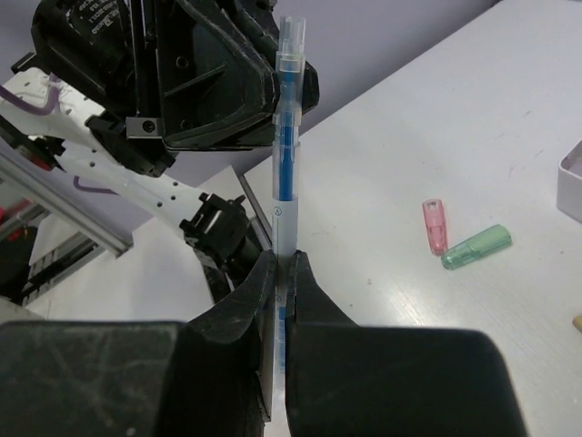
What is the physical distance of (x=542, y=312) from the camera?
1.212 feet

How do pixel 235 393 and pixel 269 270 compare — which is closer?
pixel 235 393

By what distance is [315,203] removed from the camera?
61.5 cm

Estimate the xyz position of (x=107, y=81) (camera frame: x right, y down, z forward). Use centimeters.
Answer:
(-12.8, -9.0, 23.7)

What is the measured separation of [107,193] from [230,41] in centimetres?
69.4

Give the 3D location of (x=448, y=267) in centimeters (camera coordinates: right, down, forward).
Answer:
(18.5, 6.3, 44.0)

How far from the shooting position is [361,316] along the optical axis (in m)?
0.454

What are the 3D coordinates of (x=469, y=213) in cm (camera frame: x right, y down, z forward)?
(22.9, -0.3, 47.7)

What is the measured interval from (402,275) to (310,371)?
1.500 feet

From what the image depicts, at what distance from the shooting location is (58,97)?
349 millimetres

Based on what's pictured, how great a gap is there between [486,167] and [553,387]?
29.3 centimetres

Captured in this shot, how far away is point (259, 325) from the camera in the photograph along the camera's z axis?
0.077 metres

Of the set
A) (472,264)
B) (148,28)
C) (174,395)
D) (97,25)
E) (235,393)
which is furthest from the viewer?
(472,264)

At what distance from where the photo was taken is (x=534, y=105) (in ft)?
1.776

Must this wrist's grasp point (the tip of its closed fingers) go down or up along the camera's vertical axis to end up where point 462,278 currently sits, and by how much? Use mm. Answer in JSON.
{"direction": "down", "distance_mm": 56}

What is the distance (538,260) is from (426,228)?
133 mm

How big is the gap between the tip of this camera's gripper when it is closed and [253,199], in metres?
0.555

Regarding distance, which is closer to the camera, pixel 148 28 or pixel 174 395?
pixel 174 395

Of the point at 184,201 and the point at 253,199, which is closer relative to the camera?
the point at 184,201

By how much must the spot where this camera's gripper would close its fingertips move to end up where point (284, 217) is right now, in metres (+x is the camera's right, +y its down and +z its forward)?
(0.000, -0.019, -0.016)

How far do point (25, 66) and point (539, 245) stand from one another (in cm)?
62.1

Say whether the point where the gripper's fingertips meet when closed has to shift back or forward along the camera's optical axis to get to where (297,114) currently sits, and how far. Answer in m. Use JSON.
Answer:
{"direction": "back", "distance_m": 0.030}

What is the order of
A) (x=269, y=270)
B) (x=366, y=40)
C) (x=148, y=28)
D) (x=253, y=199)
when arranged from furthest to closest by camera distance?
(x=366, y=40) > (x=253, y=199) > (x=148, y=28) > (x=269, y=270)

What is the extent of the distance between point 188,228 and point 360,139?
0.366 meters

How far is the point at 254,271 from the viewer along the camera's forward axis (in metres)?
0.119

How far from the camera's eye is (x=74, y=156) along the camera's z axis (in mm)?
454

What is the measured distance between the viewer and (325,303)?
0.091 metres
